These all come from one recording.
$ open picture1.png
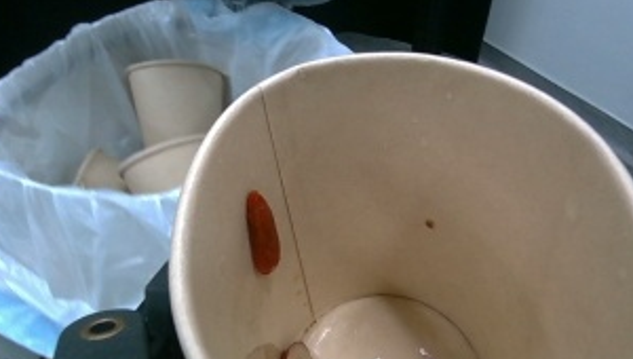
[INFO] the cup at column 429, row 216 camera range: 5.2 inches
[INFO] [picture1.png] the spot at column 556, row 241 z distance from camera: 3.5 inches
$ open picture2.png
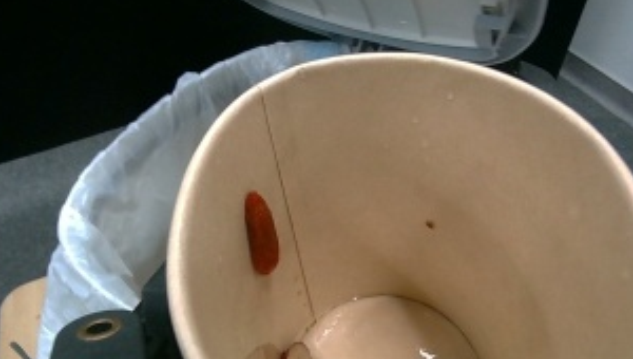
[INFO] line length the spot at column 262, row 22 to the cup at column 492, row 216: 51.6 inches
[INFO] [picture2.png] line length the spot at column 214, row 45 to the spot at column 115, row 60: 10.5 inches
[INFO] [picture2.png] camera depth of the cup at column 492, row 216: 4.5 inches
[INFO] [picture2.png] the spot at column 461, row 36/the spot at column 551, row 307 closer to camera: the spot at column 551, row 307
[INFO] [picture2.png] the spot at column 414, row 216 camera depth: 5.5 inches
